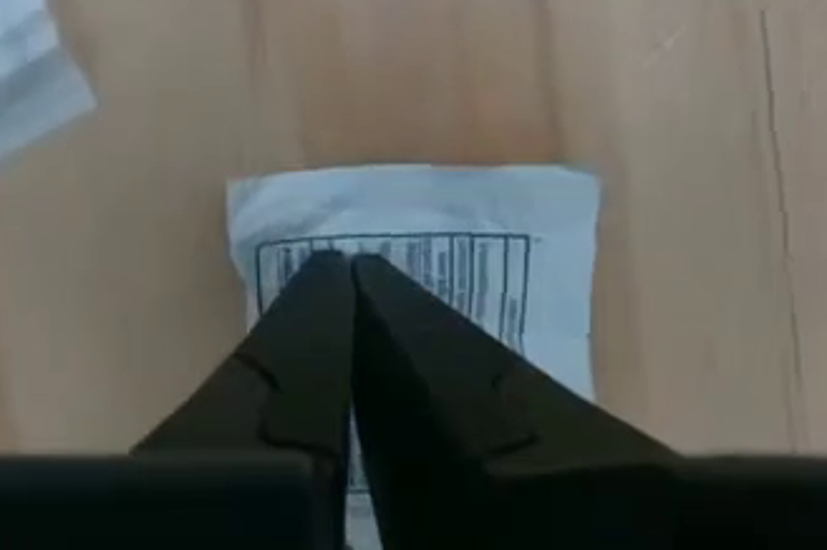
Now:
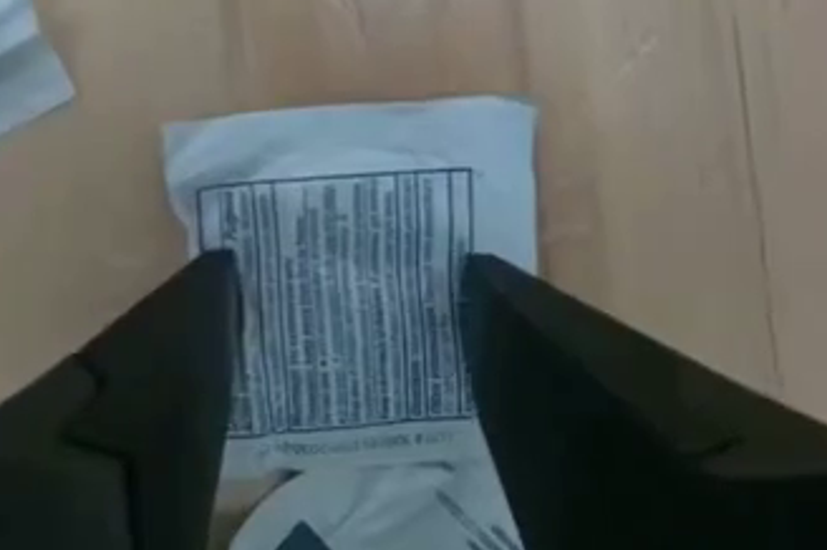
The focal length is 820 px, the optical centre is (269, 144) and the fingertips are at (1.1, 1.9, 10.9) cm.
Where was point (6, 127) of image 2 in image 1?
[28, 138]
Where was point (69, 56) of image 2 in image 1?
[90, 68]
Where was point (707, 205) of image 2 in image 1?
[727, 197]
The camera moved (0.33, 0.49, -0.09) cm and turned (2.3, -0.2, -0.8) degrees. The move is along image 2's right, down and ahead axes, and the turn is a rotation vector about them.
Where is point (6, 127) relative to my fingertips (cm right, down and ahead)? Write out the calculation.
Match in image 1: (28, 138)
Lens distortion: small
Corrected for the turn = (28, 138) rotated by (-2.3, 0.2, 0.8) degrees = (31, 168)
Disparity in y = 168 - 127 = 41 px
Pixels from centre = 168 - 144 = 24 px
Depth = (focal length * move down - pixels from centre * move ahead) / disparity = (820 * 0.49 - 24 * (-0.09)) / 41 = (401.8 - (-2.16)) / 41 = 403.96 / 41 = 9.9 cm
Right of the camera = (x - centre x) * depth / focal length = (6 - 269) * 9.9 / 820 = -3.2 cm
Down from the camera = (y - centre y) * depth / focal length = (127 - 144) * 9.9 / 820 = -0.2 cm
Offset = (right, down, depth) - fingertips = (-3.2, -0.2, 9.9) - (1.1, 1.9, 10.9) = (-4.3, -2.1, -1.0) cm
Between the fingers? no
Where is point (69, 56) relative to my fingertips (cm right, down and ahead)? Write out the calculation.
Match in image 1: (90, 68)
Lens distortion: small
Corrected for the turn = (90, 68) rotated by (-2.3, 0.2, 0.8) degrees = (94, 99)
Disparity in y = 99 - 56 = 43 px
Pixels from centre = 99 - 144 = -45 px
Depth = (focal length * move down - pixels from centre * move ahead) / disparity = (820 * 0.49 - (-45) * (-0.09)) / 43 = (401.8 - 4.05) / 43 = 397.75 / 43 = 9.2 cm
Right of the camera = (x - centre x) * depth / focal length = (69 - 269) * 9.2 / 820 = -2.2 cm
Down from the camera = (y - centre y) * depth / focal length = (56 - 144) * 9.2 / 820 = -1.0 cm
Offset = (right, down, depth) - fingertips = (-2.2, -1.0, 9.2) - (1.1, 1.9, 10.9) = (-3.3, -2.9, -1.7) cm
Between the fingers? no
